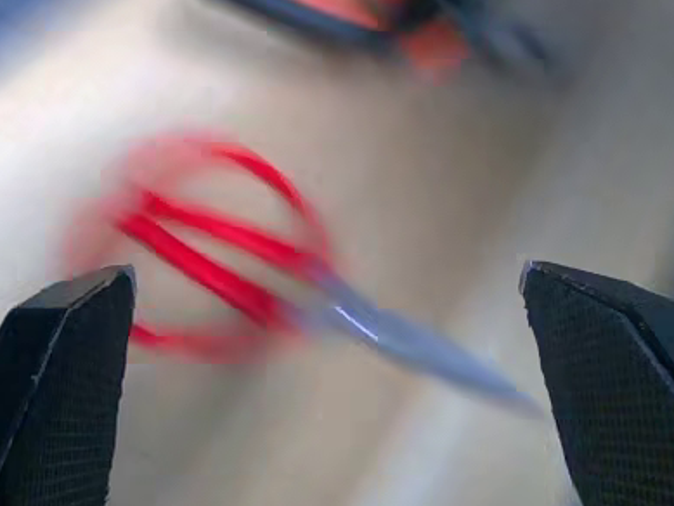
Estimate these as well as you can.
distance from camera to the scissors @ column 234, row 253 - 26 centimetres
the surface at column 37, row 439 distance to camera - 7 centimetres
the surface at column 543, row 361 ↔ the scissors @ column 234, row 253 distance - 17 centimetres
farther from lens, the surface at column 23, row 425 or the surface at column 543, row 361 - the surface at column 543, row 361
